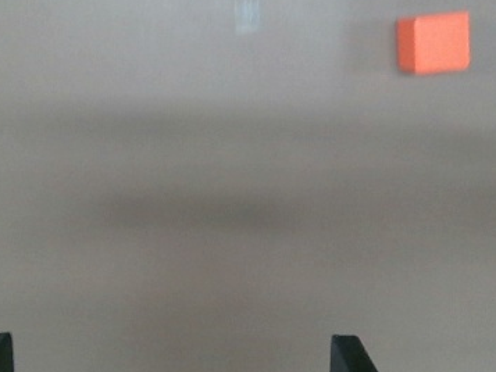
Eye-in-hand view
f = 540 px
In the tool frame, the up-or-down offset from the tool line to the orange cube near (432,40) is 0.127 m up.
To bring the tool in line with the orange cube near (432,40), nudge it right.
